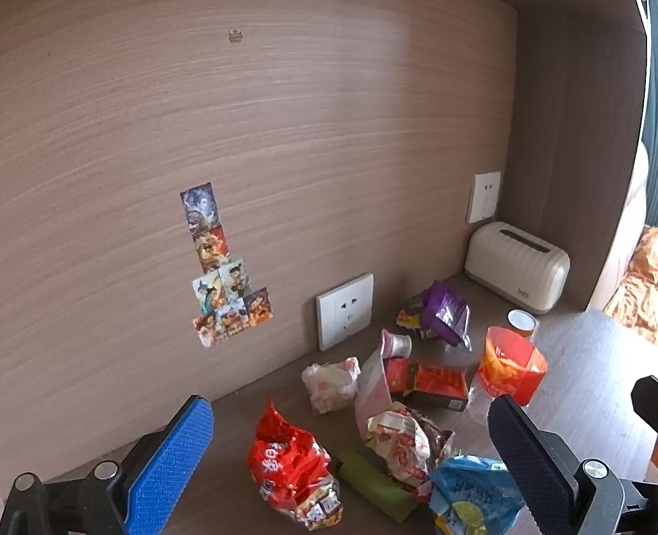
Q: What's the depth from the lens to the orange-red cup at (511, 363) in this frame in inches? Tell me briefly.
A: Its depth is about 11 inches.
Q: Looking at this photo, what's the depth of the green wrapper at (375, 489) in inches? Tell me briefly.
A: The camera is 10 inches from the green wrapper at (375, 489).
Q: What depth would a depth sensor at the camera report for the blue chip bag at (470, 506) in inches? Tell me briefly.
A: 8 inches or so.
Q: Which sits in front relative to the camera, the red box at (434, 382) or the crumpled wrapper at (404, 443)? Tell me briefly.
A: Looks like the crumpled wrapper.
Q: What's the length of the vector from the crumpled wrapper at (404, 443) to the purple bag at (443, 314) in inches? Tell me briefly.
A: Roughly 8 inches.
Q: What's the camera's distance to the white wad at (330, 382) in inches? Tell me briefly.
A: I'd estimate 13 inches.
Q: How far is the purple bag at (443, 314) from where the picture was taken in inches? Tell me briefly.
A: It's about 16 inches away.
